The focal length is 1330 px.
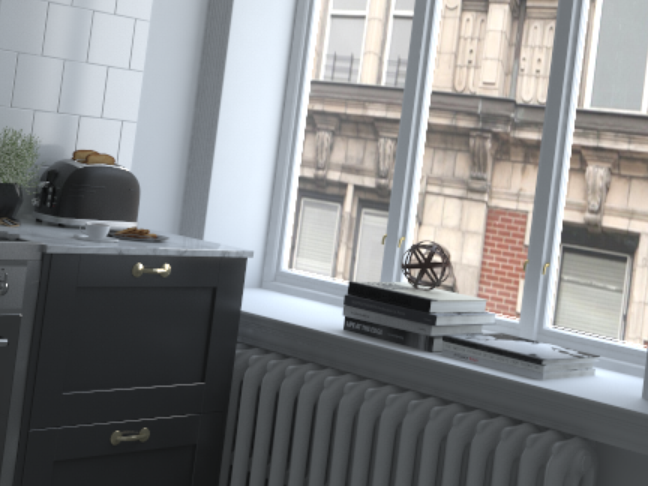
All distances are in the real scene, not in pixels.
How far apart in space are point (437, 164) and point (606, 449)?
1.21 m

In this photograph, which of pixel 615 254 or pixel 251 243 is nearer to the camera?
pixel 615 254

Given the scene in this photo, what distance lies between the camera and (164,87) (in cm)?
444

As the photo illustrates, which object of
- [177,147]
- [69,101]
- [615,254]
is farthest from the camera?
[177,147]

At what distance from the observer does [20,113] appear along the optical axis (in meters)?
4.06

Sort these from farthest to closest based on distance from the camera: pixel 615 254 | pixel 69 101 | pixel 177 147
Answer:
pixel 177 147
pixel 69 101
pixel 615 254

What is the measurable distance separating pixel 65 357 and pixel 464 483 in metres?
1.09

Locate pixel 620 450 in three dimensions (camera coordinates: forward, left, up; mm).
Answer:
(3415, -756, -528)

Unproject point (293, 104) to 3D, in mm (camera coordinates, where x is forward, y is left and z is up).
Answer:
(4703, 109, 492)

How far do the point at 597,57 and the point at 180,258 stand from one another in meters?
1.35

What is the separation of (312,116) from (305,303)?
2.23 feet

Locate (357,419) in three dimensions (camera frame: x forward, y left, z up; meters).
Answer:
(3.80, -0.10, -0.49)

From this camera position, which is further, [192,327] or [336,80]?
[336,80]

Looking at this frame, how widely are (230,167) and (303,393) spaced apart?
1.04m

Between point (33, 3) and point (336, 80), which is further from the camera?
point (336, 80)

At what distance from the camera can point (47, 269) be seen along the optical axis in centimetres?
348

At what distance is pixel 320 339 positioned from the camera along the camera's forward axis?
12.9ft

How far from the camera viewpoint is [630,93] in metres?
3.81

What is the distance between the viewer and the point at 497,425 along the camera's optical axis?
3.46 meters

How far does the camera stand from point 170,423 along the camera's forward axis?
3853 mm

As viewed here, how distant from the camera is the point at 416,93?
4.32m

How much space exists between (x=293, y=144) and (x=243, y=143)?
7.7 inches

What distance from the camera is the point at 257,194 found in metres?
4.70
